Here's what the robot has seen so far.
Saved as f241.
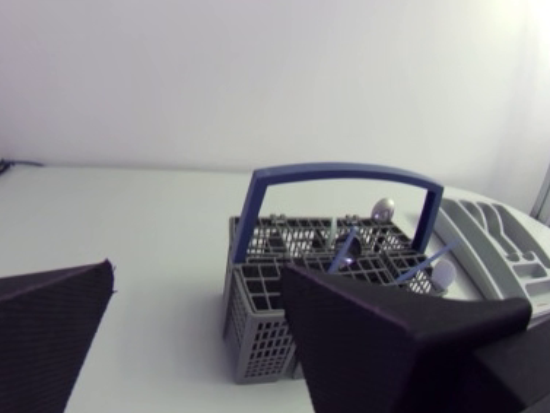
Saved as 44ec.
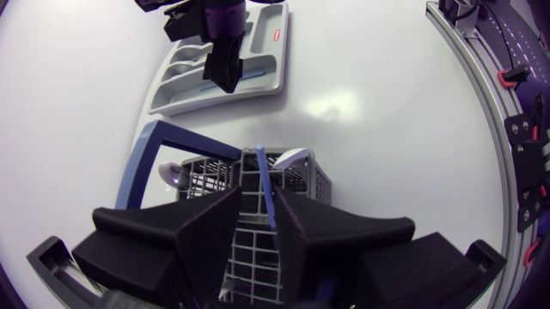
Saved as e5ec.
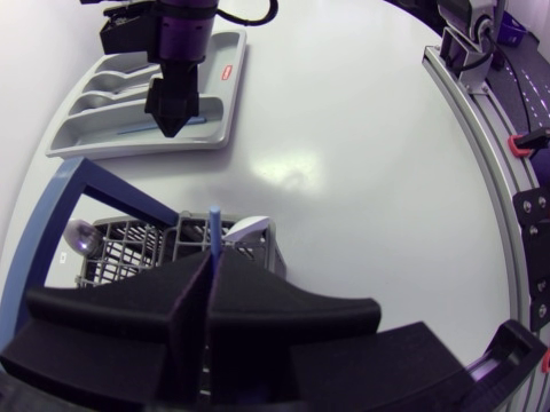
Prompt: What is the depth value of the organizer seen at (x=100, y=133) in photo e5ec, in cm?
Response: In camera coordinates, the organizer seen at (x=100, y=133) in photo e5ec has a depth of 39.3 cm.

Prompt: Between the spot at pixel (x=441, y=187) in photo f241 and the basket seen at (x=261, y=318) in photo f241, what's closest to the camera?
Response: Between the spot at pixel (x=441, y=187) in photo f241 and the basket seen at (x=261, y=318) in photo f241, the one more in the foreground is the basket seen at (x=261, y=318) in photo f241.

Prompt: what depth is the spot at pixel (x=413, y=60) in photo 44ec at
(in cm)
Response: The spot at pixel (x=413, y=60) in photo 44ec is at a depth of 23.6 cm.

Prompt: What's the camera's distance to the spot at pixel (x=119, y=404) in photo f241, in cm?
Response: In camera coordinates, the spot at pixel (x=119, y=404) in photo f241 has a depth of 25.5 cm.

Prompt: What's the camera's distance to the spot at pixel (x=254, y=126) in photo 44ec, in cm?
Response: From the look of it, the spot at pixel (x=254, y=126) in photo 44ec is 33.0 cm from the camera.

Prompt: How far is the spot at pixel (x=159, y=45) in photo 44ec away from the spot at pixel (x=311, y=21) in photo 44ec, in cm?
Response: The straight-line distance between the spot at pixel (x=159, y=45) in photo 44ec and the spot at pixel (x=311, y=21) in photo 44ec is 68.5 cm.

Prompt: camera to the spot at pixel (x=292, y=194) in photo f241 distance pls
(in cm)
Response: Measured from the camera, the spot at pixel (x=292, y=194) in photo f241 is 71.4 cm away.

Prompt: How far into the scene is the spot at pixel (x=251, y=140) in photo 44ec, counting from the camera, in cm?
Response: The distance from the camera to the spot at pixel (x=251, y=140) in photo 44ec is 32.1 cm.

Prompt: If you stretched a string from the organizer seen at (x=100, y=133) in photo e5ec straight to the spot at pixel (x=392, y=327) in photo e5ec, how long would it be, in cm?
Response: A string stretched from the organizer seen at (x=100, y=133) in photo e5ec to the spot at pixel (x=392, y=327) in photo e5ec would measure 54.1 cm.

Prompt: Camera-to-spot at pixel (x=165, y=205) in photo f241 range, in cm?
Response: The camera sees the spot at pixel (x=165, y=205) in photo f241 at a depth of 59.2 cm.

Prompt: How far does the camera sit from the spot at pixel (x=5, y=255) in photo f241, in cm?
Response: The distance from the camera to the spot at pixel (x=5, y=255) in photo f241 is 37.2 cm.

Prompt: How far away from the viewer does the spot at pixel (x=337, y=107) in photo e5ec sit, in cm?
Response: The estimated depth of the spot at pixel (x=337, y=107) in photo e5ec from the camera is 33.6 cm.

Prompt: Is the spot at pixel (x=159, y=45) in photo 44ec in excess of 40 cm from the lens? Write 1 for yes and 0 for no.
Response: 1

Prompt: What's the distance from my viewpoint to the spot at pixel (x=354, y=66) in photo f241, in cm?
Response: The camera sees the spot at pixel (x=354, y=66) in photo f241 at a depth of 70.3 cm.

